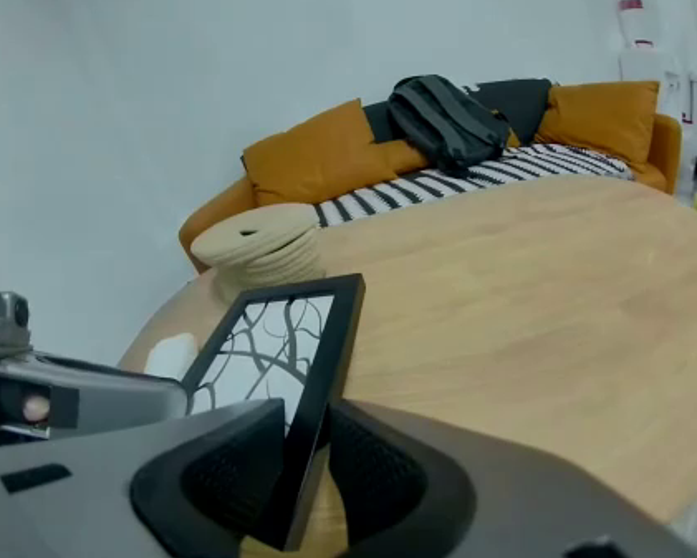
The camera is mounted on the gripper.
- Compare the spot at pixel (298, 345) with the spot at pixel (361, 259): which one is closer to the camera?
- the spot at pixel (298, 345)
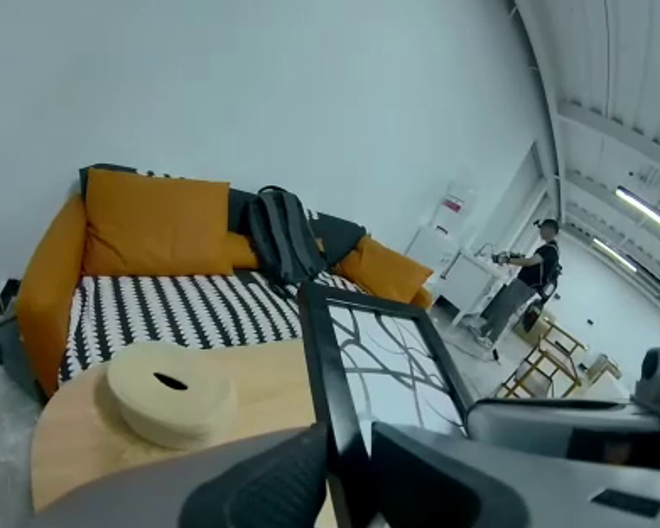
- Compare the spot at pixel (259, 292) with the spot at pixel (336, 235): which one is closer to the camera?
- the spot at pixel (259, 292)
